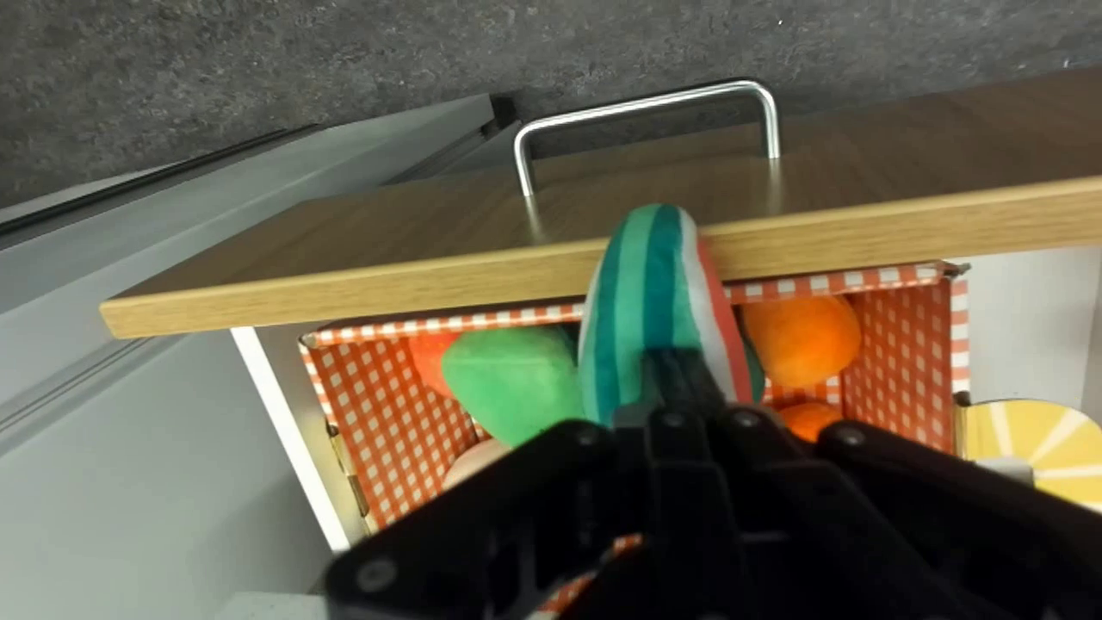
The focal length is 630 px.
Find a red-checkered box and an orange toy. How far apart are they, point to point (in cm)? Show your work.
Red-checkered box: at (904, 353), depth ≈ 24.9 cm
Orange toy: at (801, 339), depth ≈ 26.6 cm
Gap in the image plane ≈ 3.4 cm
Depth gap = 26.6 − 24.9 = 1.7 cm
Total distance = √(gap in the image plane² + depth gap²) = √(3.4² + 1.7²) = 3.8 cm
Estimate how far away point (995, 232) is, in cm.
17.1
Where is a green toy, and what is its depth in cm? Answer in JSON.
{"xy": [508, 380], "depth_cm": 26.9}
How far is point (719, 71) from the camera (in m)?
0.960
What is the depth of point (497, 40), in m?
1.027
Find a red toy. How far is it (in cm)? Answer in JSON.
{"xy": [430, 353], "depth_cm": 32.0}
